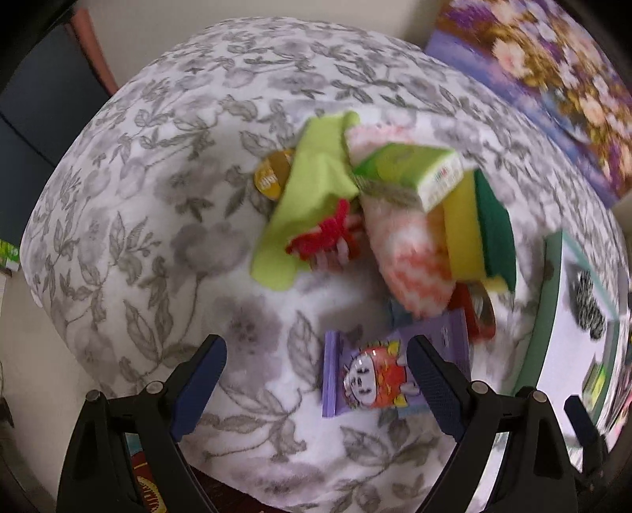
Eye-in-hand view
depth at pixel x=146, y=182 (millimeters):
193
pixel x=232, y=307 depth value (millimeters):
169
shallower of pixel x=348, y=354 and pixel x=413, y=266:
pixel x=413, y=266
